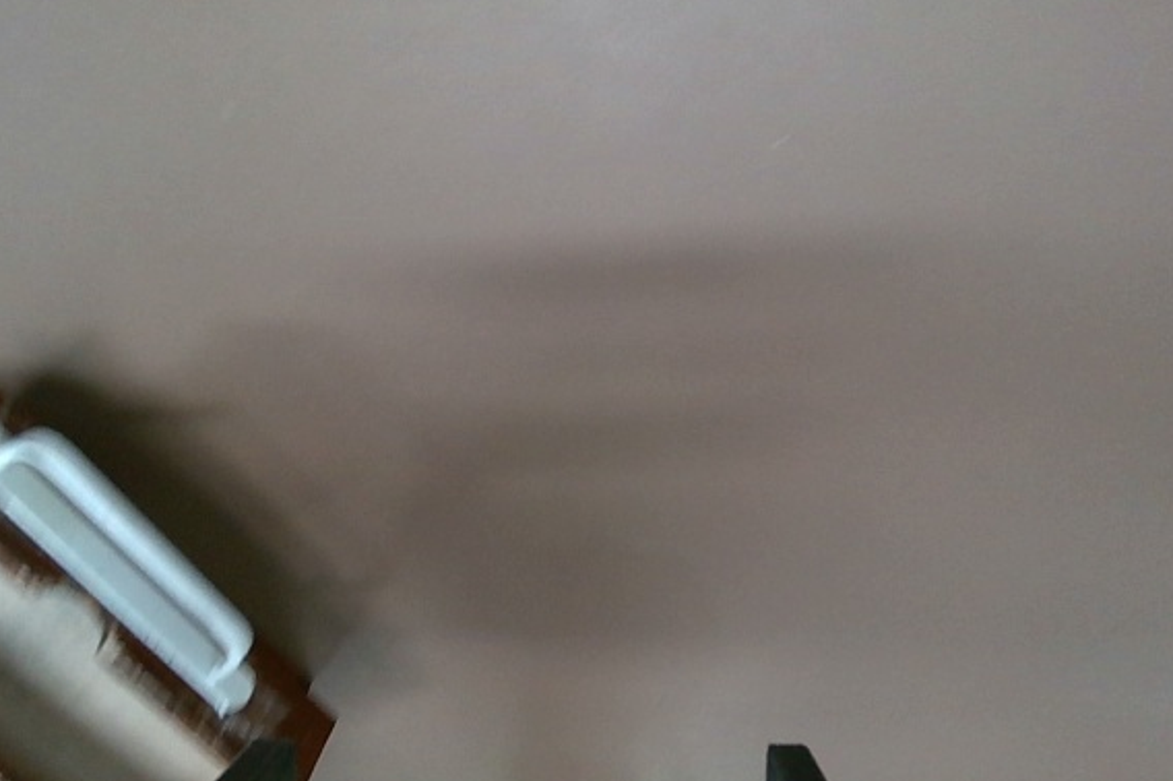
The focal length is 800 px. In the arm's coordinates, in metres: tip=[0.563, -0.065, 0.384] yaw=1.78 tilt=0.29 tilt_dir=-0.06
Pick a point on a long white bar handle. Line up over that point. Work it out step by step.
Long white bar handle: pixel (110, 552)
Spot straight below the gripper: (605, 291)
Offset right in the image ≈ -0.253 m
Offset up in the image ≈ -0.104 m
Image right, in the arm's axes = (cos(yaw), sin(yaw)) = (cos(1.78), sin(1.78)) = (-0.208, 0.978)
Image up, in the arm's axes = (-sin(yaw), cos(yaw)) = (-0.978, -0.208)
Move = offset right × image right + offset up × image up = -0.253 × (-0.208, 0.978) + (-0.104) × (-0.978, -0.208) = (0.154, -0.226) m
New position = tip + move = (0.563, -0.065) + (0.154, -0.226) = (0.717, -0.291) m
Length of the move = √(0.154² + (-0.226)²) = 0.273 m
Already lined up (within 0.02 m)? 0.273 ≥ 0.02, so no
